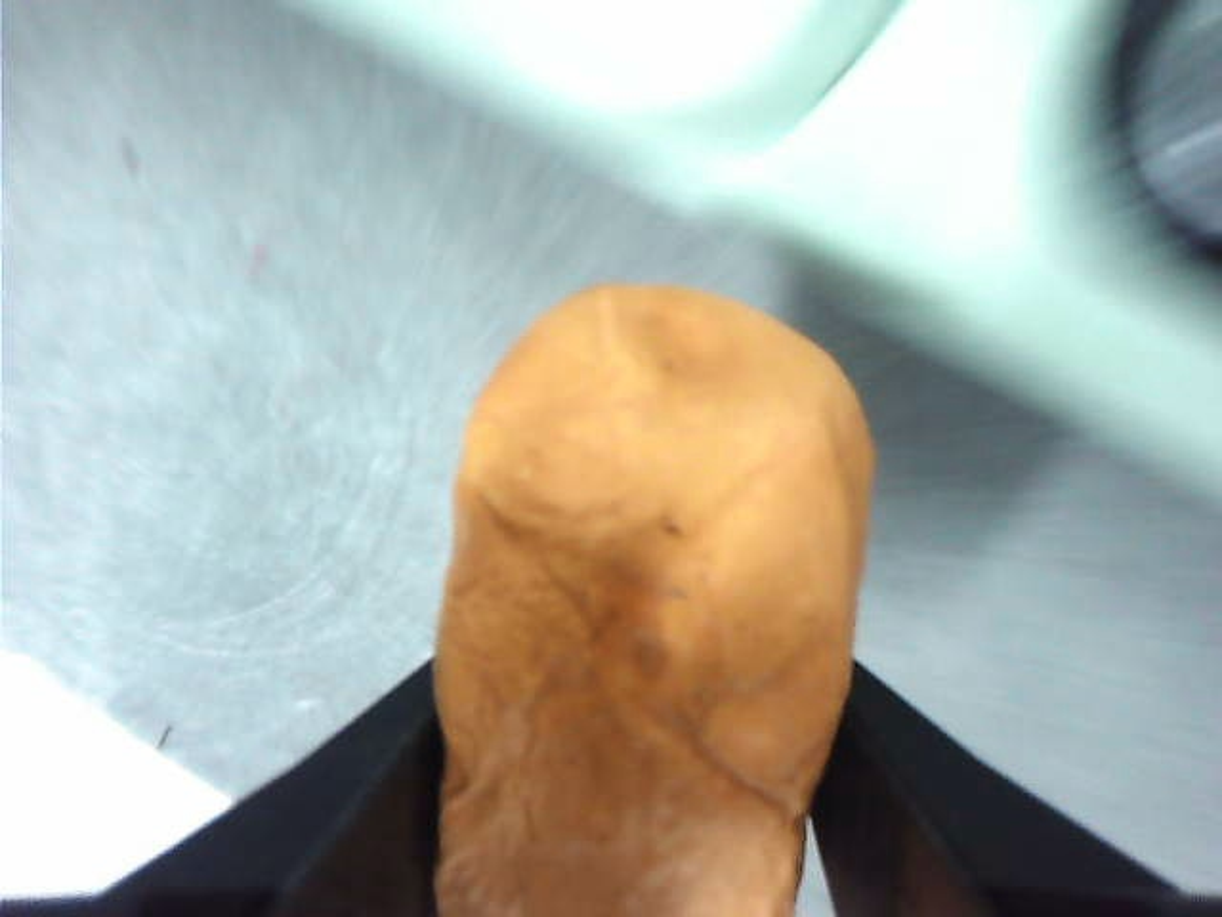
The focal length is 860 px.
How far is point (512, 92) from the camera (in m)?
0.194
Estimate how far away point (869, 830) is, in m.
0.084
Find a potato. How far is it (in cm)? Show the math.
Position in the image: (650, 591)
Edge pixels: (446, 589), (854, 633)
Apparent size = √((854 − 446)² + (633 − 589)²) = 410 px
Physical size ≈ 4.6 cm
Depth = focal length × physical size ÷ apparent size = 860 × 4.6 ÷ 410 = 9.6 cm
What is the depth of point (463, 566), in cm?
10.0
